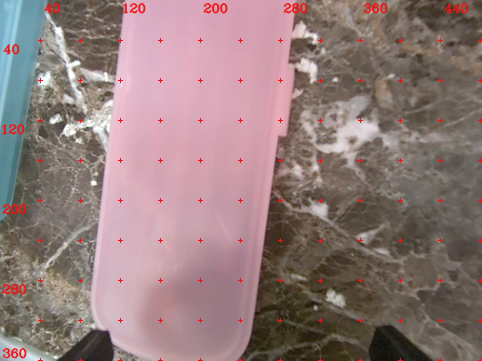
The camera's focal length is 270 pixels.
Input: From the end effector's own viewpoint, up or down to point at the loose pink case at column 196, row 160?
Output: up
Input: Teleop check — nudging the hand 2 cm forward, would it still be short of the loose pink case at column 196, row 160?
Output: Yep.
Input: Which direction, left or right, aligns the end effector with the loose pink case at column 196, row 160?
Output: left
